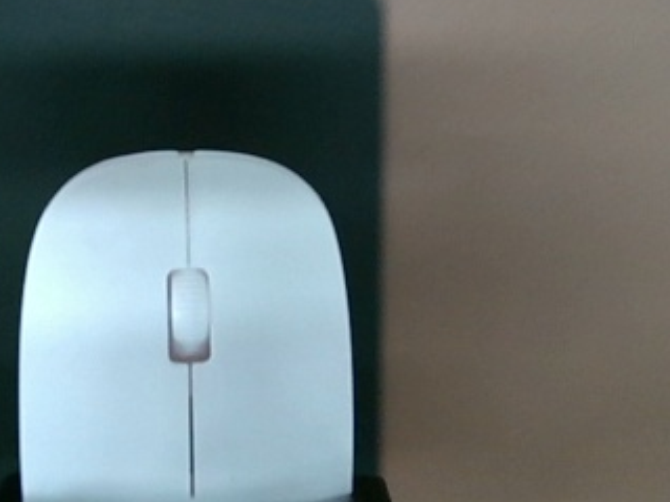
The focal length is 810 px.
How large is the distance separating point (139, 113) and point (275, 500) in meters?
0.105

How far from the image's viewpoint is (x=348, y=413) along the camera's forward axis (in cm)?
14.7

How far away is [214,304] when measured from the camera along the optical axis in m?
0.143

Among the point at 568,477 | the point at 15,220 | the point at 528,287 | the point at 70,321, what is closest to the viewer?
the point at 70,321

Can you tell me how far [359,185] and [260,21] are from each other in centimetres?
5.0

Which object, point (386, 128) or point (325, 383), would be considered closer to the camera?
point (325, 383)

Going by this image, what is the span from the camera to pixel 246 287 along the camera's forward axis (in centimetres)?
14.5

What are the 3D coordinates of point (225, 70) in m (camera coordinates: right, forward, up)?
(-0.028, 0.201, 0.046)

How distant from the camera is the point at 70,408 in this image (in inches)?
5.36

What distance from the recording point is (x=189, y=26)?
0.196m

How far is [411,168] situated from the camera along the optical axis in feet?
0.716

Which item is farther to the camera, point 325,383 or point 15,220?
point 15,220

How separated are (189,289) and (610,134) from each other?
0.444 ft

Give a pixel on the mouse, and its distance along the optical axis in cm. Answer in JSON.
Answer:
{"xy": [185, 390], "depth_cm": 14.0}

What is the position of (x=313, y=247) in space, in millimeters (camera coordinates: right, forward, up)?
(-4, 149, 1)

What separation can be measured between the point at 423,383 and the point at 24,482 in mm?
131

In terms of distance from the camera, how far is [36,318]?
136 millimetres

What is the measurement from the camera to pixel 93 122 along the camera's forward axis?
199 millimetres
